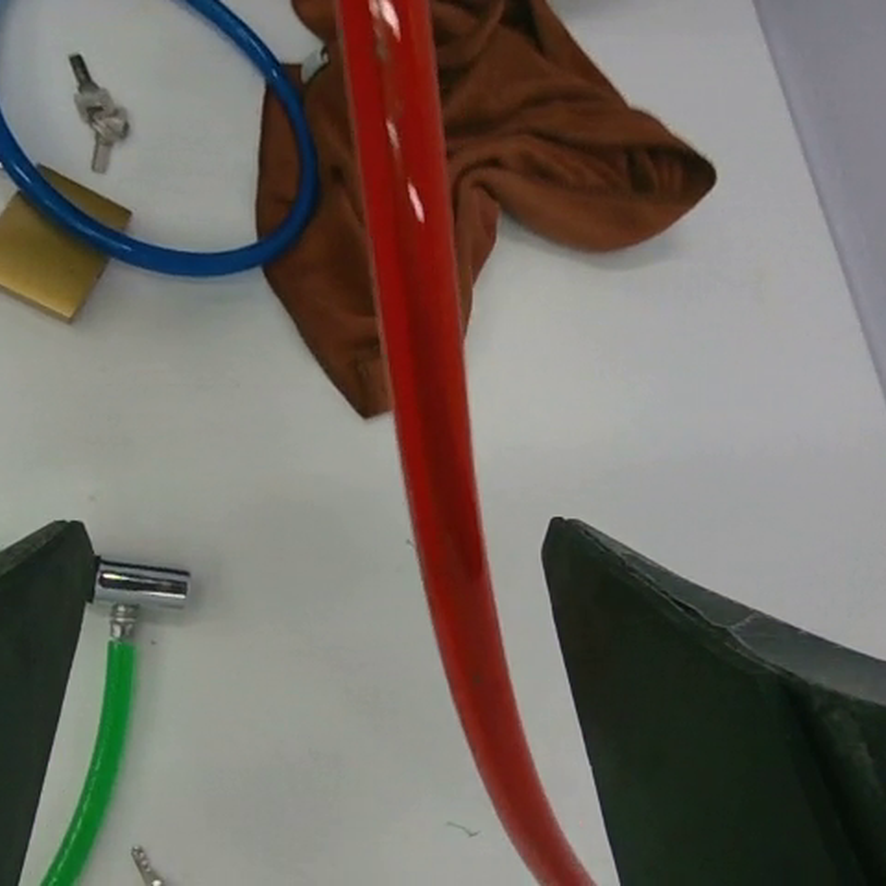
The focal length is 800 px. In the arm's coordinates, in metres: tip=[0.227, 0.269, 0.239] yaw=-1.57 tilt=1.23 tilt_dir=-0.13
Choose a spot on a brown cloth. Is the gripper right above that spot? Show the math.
Brown cloth: at (565, 157)
Going straight down, the gripper lands at: (142, 635)
Offset right in the image ≈ 0.226 m
Offset up in the image ≈ 0.287 m
Image right, in the arm's axes = (cos(yaw), sin(yaw)) = (cos(-1.57), sin(-1.57)) = (0.001, -1.000)
Image up, in the arm's axes = (-sin(yaw), cos(yaw)) = (1.000, 0.001)
Move = offset right * image right + offset up * image up = 0.226 * (0.001, -1.000) + 0.287 * (1.000, 0.001) = (0.287, -0.226) m
Goal = tip + move = (0.227, 0.269) + (0.287, -0.226) = (0.514, 0.043) m
Length of the move = sqrt(0.287^2 + (-0.226)^2) = 0.365 m
Lined up (within 0.02 m)? 0.365 >= 0.02, so no
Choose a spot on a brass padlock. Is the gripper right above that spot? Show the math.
Brass padlock: at (32, 259)
Going straight down, the gripper lands at: (142, 635)
Offset right in the image ≈ -0.066 m
Offset up in the image ≈ 0.167 m
Image right, in the arm's axes = (cos(yaw), sin(yaw)) = (cos(-1.57), sin(-1.57)) = (0.001, -1.000)
Image up, in the arm's axes = (-sin(yaw), cos(yaw)) = (1.000, 0.001)
Move = offset right * image right + offset up * image up = -0.066 * (0.001, -1.000) + 0.167 * (1.000, 0.001) = (0.167, 0.066) m
Goal = tip + move = (0.227, 0.269) + (0.167, 0.066) = (0.394, 0.335) m
Length of the move = sqrt(0.167^2 + 0.066^2) = 0.180 m
Lined up (within 0.02 m)? 0.180 >= 0.02, so no
